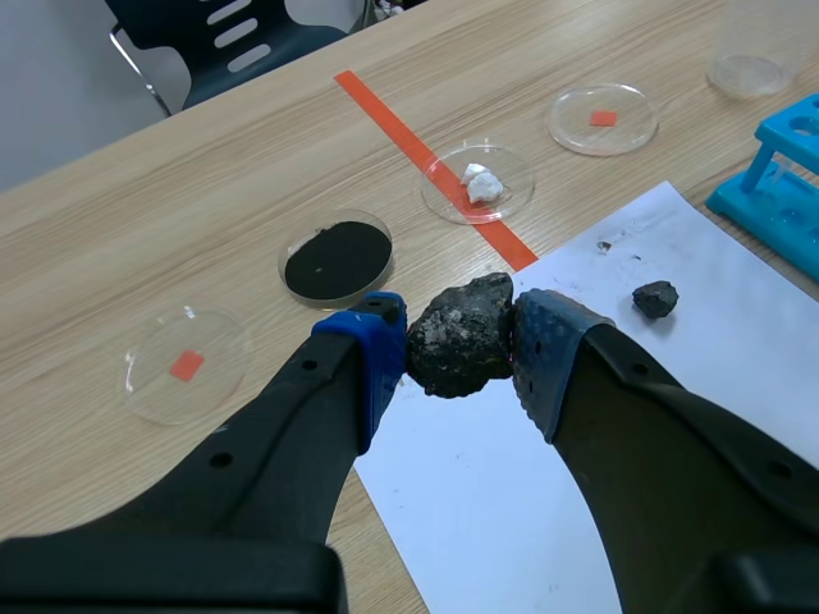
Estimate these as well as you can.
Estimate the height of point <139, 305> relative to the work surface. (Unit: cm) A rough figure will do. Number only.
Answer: 0
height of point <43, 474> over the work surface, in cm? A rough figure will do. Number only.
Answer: 0
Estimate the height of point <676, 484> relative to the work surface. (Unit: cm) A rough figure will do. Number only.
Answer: 21
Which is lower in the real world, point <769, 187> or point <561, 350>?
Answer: point <769, 187>
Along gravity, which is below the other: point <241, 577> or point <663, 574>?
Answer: point <663, 574>
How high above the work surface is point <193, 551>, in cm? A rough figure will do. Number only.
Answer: 24
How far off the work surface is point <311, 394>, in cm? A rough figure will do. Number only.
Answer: 21
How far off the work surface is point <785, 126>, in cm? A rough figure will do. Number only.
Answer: 7
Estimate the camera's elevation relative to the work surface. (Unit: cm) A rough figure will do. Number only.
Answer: 29
